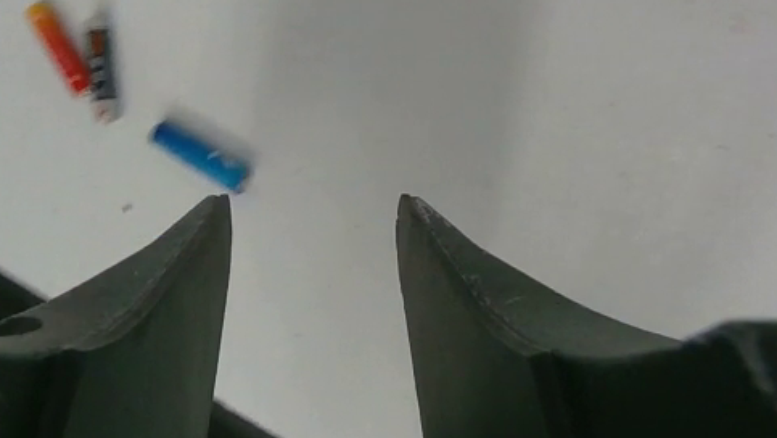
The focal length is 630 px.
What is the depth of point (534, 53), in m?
0.21
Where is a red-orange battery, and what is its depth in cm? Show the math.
Location: (44, 18)
Edges: (34, 3), (85, 89)
Size in pixels = √((85 − 34)² + (89 − 3)²) = 100 px
True size ≈ 4.3 cm
Distance from the camera = focal length × true size ÷ size in pixels = 630 × 4.3 ÷ 100 = 27.1 cm
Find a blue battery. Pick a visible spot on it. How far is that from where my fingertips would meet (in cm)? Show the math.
Where the fingertips would meet: pixel (312, 207), depth ≈ 14.9 cm
Blue battery: pixel (201, 155), depth ≈ 24.9 cm
Ahead = object depth − fingertip depth = 24.9 − 14.9 = 10.0 cm
Right of the fingertips ≈ -4.4 cm
Down from the fingertips ≈ -0.9 cm
Distance = √(ahead² + right² + down²) = √(10.0² + (-4.4)² + (-0.9)²) = 11.0 cm
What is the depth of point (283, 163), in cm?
24.5
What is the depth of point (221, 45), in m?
0.25
